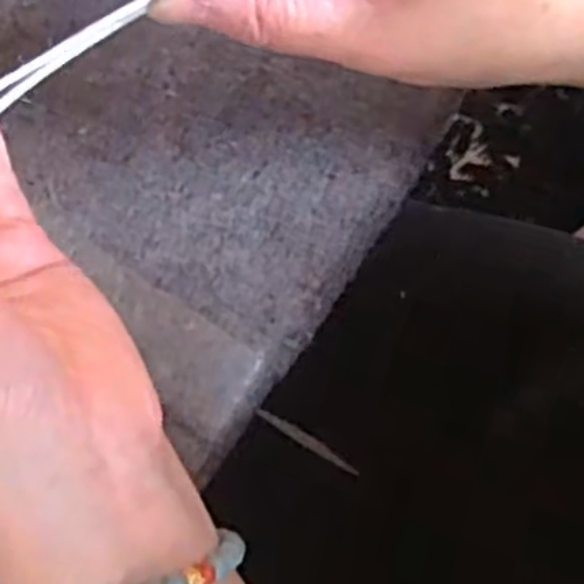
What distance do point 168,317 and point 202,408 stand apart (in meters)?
0.03

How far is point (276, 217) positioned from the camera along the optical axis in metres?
0.31

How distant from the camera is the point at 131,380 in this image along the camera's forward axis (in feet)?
0.73

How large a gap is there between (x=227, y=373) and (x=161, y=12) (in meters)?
0.12

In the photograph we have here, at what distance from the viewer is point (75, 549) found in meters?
0.20

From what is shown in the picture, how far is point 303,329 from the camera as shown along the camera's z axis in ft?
1.00

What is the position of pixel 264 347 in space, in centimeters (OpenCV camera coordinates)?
(-1.0, 1.7, 30.2)

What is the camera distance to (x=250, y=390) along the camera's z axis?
299mm

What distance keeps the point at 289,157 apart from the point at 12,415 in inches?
6.03

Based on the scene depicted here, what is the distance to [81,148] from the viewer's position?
1.026ft

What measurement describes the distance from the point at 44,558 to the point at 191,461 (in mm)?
93

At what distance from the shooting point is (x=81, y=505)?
20.3 centimetres

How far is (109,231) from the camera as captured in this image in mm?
306

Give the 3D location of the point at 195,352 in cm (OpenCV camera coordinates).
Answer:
(-3.1, 1.9, 29.9)

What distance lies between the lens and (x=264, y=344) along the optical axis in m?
0.30

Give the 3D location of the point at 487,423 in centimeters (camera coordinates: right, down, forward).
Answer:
(9.6, 6.4, 50.6)

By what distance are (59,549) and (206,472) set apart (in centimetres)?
9.4
